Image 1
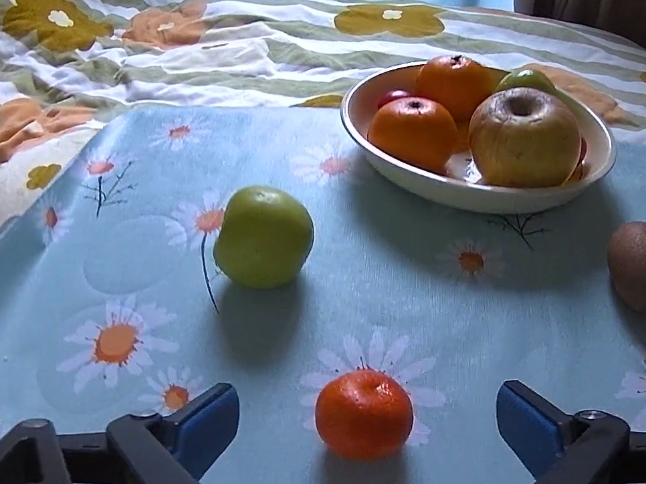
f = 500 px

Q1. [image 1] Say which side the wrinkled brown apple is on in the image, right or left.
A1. right

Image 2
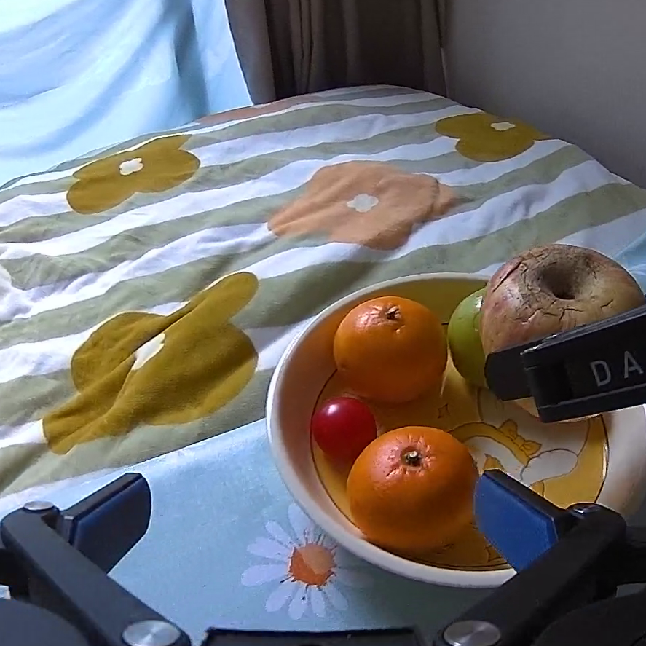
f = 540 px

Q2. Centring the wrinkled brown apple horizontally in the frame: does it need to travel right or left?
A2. left

